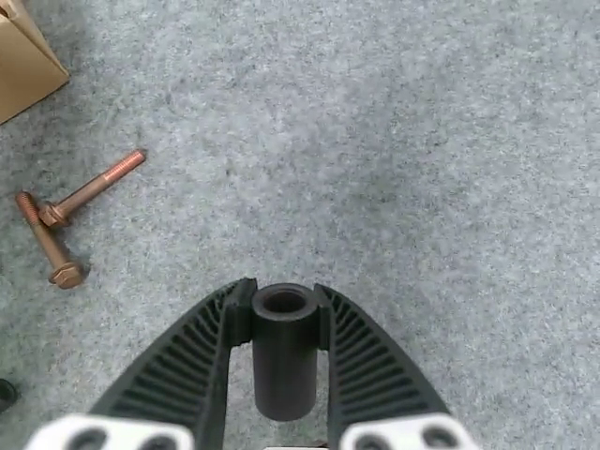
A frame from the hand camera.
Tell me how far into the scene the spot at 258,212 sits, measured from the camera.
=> 11.3 in
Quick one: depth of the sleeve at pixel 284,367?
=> 4.9 in
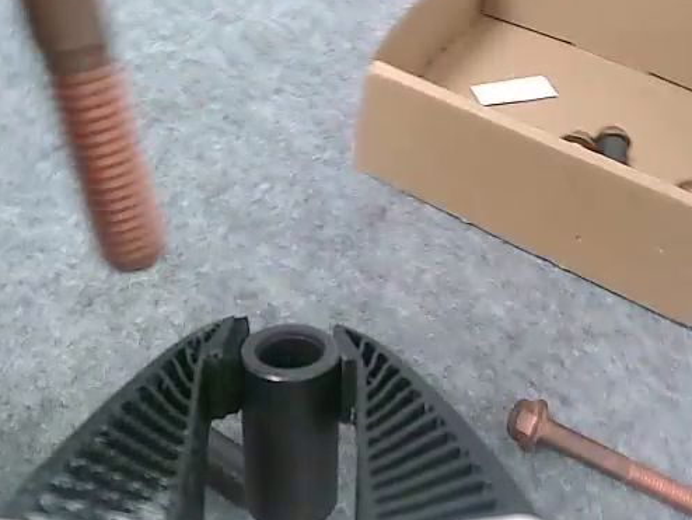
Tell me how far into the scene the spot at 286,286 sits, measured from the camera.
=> 11.5 in
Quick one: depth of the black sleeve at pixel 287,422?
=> 4.8 in
